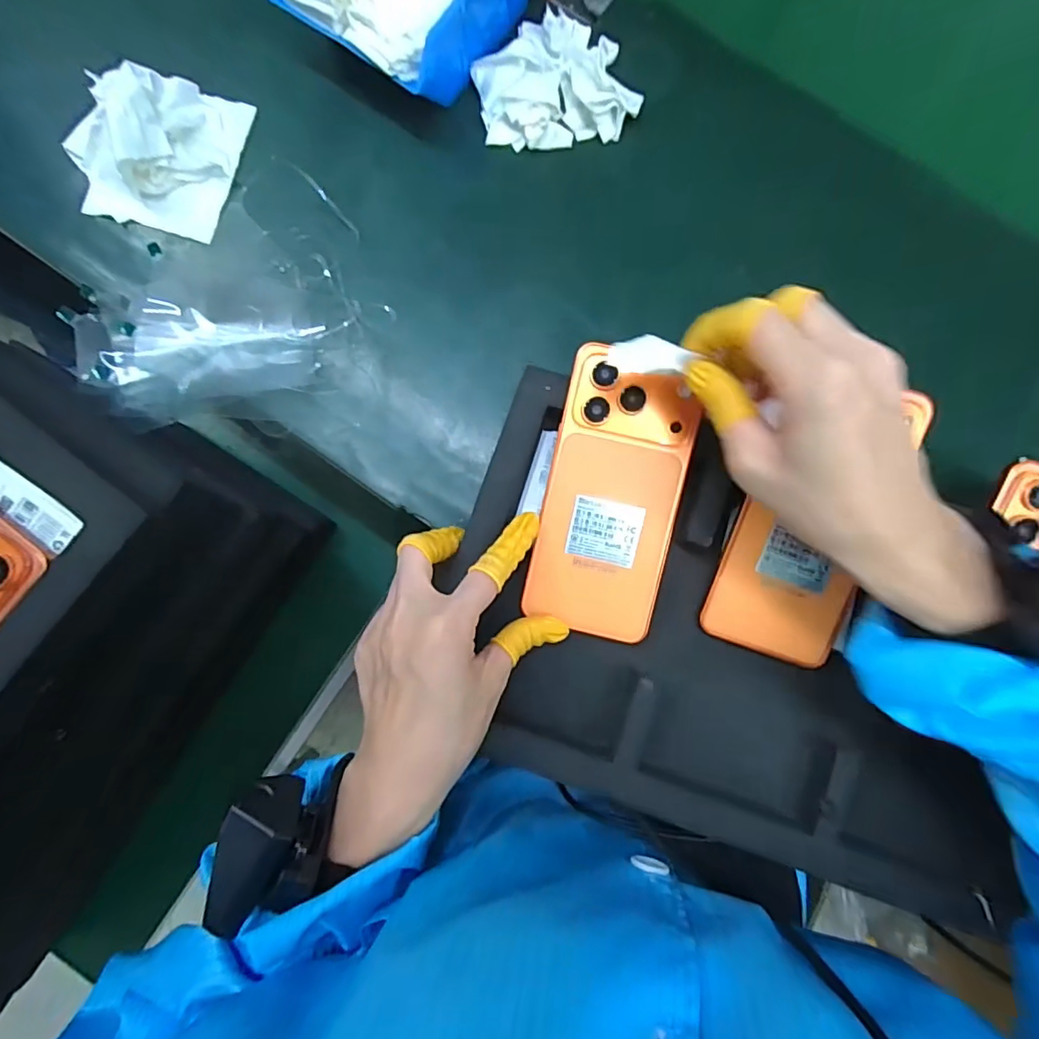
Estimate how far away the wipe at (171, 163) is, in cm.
36.1
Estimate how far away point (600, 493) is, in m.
0.311
